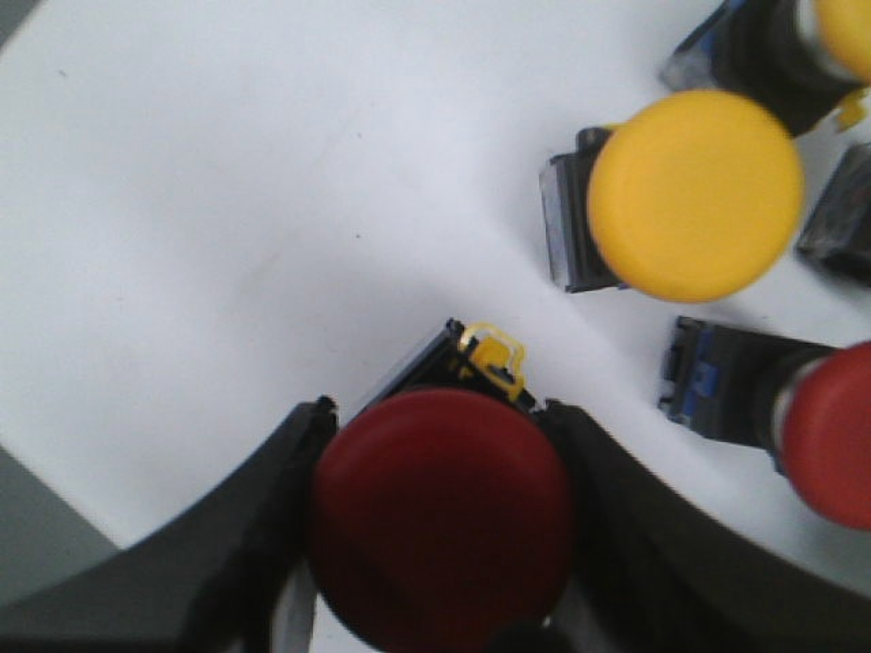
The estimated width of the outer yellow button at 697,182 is 3.8 centimetres.
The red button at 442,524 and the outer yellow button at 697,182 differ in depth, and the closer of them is the red button.
